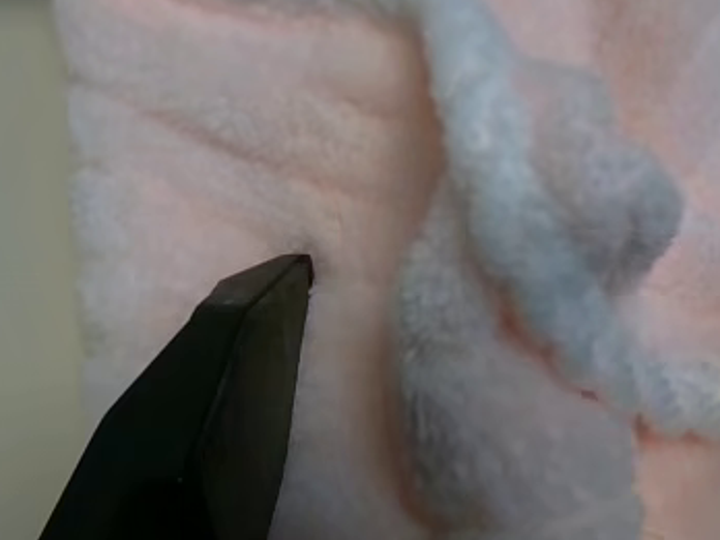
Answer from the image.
Which sits in front relative to the camera, point column 714, row 98 or point column 226, row 336?

point column 226, row 336

how far away is point column 133, row 470 from the camera in this shot
[meters] No need to be exact. Leave out the unit.

0.07

what depth is point column 210, row 491 at
[meters] No need to be exact. Leave out the unit.

0.08

Need depth of point column 358, row 354 from the camera. [meters] No need to be exact. Leave out the unit.

0.12

Guess how far point column 586, row 313 is from the lens. [meters] No need to be exact. Leave out the unit.

0.10

